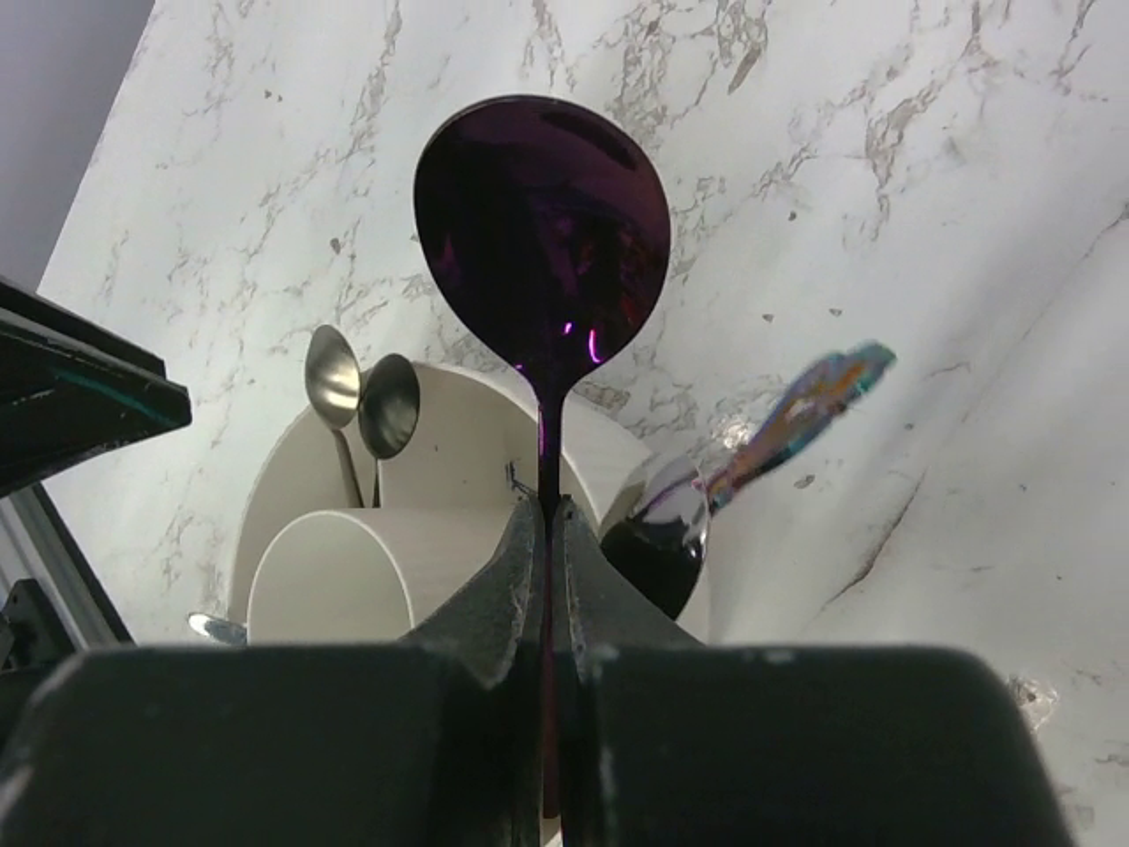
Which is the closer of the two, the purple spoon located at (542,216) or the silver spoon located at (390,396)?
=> The purple spoon
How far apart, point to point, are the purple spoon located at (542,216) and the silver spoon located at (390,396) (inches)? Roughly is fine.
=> 4 in
